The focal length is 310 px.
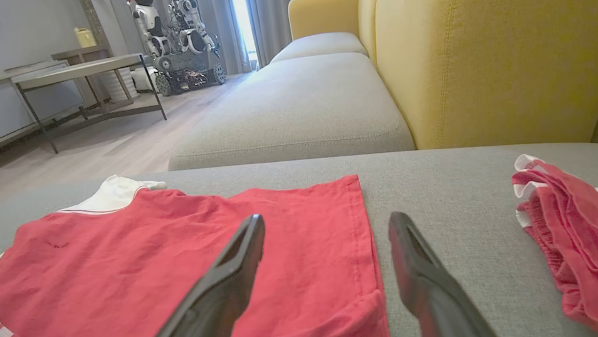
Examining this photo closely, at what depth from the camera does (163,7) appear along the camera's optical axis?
363.5 centimetres

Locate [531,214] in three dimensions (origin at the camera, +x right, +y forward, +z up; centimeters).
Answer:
(19.1, 23.6, -3.7)

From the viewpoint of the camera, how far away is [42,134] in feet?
8.545

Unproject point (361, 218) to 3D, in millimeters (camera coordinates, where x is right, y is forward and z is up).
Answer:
(62, 300, -49)

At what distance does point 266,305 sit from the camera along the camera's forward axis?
0.229 metres

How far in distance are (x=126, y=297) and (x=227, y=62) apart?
390.7 cm

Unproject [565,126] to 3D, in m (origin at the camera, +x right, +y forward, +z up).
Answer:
(0.481, 0.525, 0.078)

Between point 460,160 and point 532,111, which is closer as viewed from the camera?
point 460,160

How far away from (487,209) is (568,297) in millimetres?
123

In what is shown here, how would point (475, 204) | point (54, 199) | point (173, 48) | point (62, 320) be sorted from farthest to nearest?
1. point (173, 48)
2. point (54, 199)
3. point (475, 204)
4. point (62, 320)

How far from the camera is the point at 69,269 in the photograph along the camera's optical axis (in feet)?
1.010

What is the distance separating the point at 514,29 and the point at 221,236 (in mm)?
528

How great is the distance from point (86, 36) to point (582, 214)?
3.626 meters

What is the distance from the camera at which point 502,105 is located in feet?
1.721

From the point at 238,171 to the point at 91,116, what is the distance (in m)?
2.996

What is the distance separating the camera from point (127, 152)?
1887 mm

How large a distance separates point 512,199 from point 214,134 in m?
0.620

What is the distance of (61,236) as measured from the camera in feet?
1.173

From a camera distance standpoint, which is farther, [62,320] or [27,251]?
[27,251]

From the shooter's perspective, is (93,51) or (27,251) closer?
(27,251)

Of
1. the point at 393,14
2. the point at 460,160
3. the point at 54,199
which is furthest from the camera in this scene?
the point at 393,14

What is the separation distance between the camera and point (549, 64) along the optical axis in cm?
48.3

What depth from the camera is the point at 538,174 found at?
231mm
